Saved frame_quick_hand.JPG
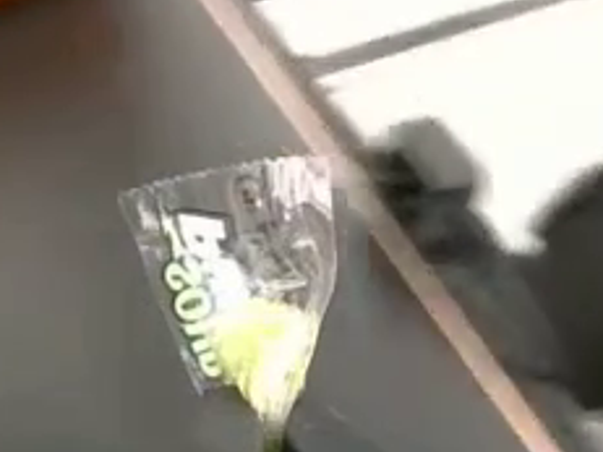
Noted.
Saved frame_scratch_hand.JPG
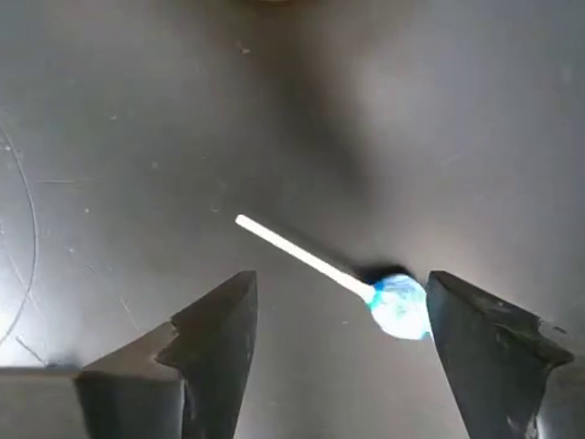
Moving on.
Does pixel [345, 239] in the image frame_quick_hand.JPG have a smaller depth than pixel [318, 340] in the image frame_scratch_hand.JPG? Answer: No.
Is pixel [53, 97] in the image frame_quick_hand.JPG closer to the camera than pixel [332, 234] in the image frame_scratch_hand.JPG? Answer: No.
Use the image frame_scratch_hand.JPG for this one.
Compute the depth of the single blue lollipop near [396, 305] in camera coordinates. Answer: ~13.9 centimetres.
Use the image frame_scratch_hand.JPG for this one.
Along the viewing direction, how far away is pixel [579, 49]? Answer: ~12.3 centimetres.
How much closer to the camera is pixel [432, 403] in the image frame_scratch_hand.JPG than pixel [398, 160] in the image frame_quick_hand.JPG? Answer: 31.4 centimetres.
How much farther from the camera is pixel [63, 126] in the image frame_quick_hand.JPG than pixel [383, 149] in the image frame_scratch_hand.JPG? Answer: 31.6 centimetres.
